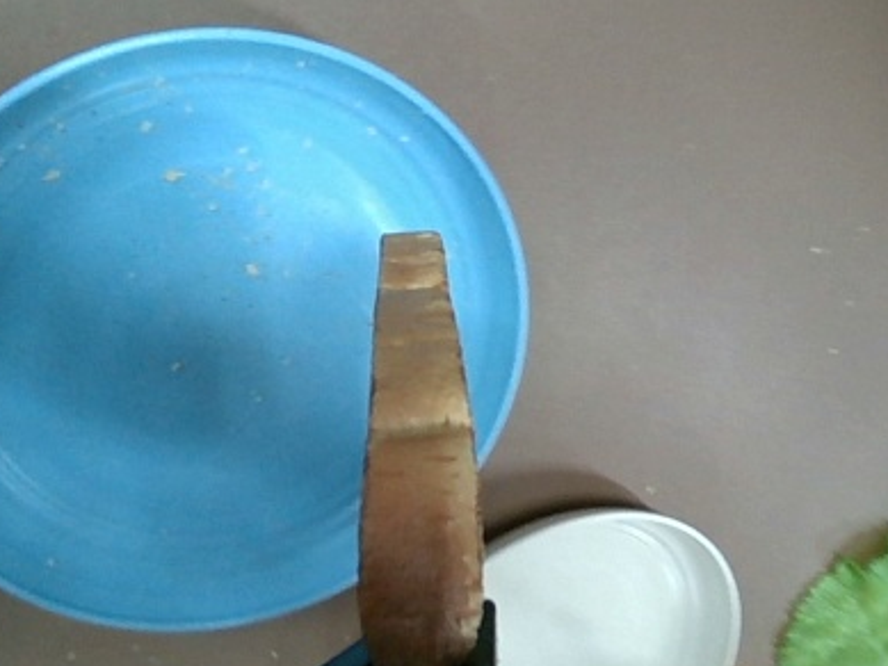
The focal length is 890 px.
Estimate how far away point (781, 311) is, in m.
0.416
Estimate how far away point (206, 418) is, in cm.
29.2
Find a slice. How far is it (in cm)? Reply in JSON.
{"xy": [421, 445], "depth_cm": 13.4}
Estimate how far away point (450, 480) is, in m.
0.129
